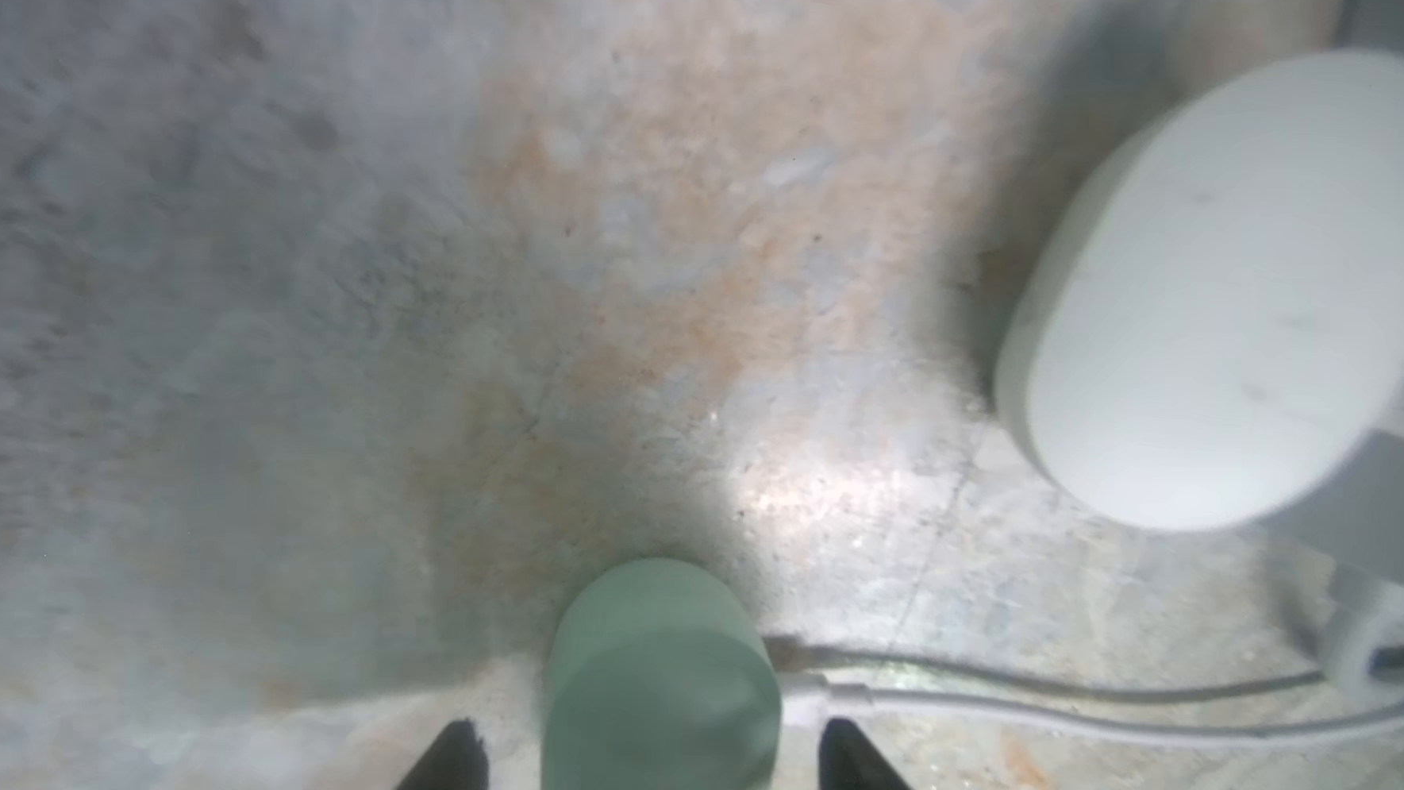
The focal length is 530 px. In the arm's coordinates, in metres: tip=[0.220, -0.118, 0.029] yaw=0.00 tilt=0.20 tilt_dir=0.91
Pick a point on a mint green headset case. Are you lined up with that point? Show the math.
Mint green headset case: pixel (655, 652)
Where the gripper would land: (646, 740)
Offset right in the image: about 0.001 m
Offset up in the image: about 0.022 m
Image right, in the arm's axes = (cos(yaw), sin(yaw)) = (cos(0.00), sin(0.00)) = (1.000, 0.000)
Image up, in the arm's axes = (-sin(yaw), cos(yaw)) = (0.000, 1.000)
Move = offset right * image right + offset up * image up = 0.001 * (1.000, 0.000) + 0.022 * (0.000, 1.000) = (0.001, 0.022) m
New position = tip + move = (0.220, -0.118) + (0.001, 0.022) = (0.221, -0.096) m
Distance to move = sqrt(0.001^2 + 0.022^2) = 0.022 m
Lined up (within 0.02 m)? 0.022 >= 0.02, so no
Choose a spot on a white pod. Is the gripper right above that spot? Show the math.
White pod: pixel (1214, 298)
Where the gripper would land: (646, 740)
Offset right in the image: about 0.070 m
Offset up in the image: about 0.072 m
Image right, in the arm's axes = (cos(yaw), sin(yaw)) = (cos(0.00), sin(0.00)) = (1.000, 0.000)
Image up, in the arm's axes = (-sin(yaw), cos(yaw)) = (0.000, 1.000)
Move = offset right * image right + offset up * image up = 0.070 * (1.000, 0.000) + 0.072 * (0.000, 1.000) = (0.070, 0.072) m
New position = tip + move = (0.220, -0.118) + (0.070, 0.072) = (0.290, -0.046) m
Distance to move = sqrt(0.070^2 + 0.072^2) = 0.100 m
Lined up (within 0.02 m)? 0.100 >= 0.02, so no
